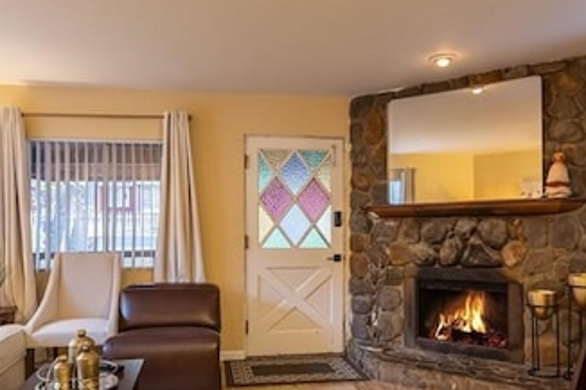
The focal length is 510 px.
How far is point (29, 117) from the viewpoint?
432 cm

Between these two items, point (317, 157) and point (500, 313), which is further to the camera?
point (317, 157)

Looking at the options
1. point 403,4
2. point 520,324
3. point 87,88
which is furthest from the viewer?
point 87,88

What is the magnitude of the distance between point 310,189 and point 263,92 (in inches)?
38.1

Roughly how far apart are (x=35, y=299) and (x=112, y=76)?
193cm

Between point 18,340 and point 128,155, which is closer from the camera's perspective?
point 18,340

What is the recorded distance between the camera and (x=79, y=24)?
305cm

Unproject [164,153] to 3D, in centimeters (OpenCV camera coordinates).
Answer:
(-111, -34, 436)

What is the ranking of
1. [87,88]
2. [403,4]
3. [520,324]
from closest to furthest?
[403,4], [520,324], [87,88]

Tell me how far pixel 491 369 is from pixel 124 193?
3236mm

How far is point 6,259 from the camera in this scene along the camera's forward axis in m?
4.02

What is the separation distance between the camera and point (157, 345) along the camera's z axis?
334 cm

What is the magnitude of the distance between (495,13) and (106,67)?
104 inches

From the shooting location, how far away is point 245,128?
466 centimetres

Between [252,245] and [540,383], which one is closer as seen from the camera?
[540,383]

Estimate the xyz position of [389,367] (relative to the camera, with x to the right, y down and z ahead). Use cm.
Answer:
(73, 133, 381)

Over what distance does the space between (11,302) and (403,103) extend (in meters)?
3.59

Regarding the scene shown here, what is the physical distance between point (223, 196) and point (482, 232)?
2.20 metres

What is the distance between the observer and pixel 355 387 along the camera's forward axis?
3700 millimetres

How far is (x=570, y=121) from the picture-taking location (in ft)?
12.0

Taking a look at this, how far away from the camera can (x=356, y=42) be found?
3.39m

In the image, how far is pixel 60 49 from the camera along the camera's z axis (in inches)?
136

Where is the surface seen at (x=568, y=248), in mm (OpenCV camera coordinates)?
(1903, 387, 3569)
